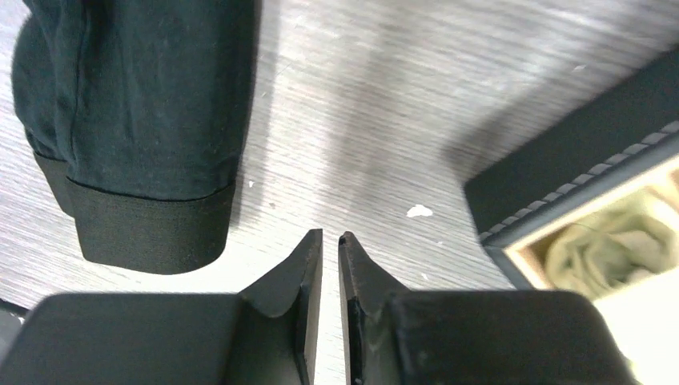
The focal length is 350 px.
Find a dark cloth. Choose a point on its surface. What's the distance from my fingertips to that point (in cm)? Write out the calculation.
Where the fingertips would meet: pixel (328, 238), depth ≈ 14.9 cm
Dark cloth: pixel (133, 70), depth ≈ 12.4 cm
Ahead = object depth - fingertip depth = 12.4 - 14.9 = -2.5 cm
Right of the fingertips ≈ -7.0 cm
Down from the fingertips ≈ -6.4 cm
Total distance = sqrt(ahead^2 + right^2 + down^2) = sqrt((-2.5)^2 + (-7.0)^2 + (-6.4)^2) = 9.8 cm
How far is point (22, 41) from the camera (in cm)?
14.0
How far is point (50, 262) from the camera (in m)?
0.229
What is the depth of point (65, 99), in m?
0.134
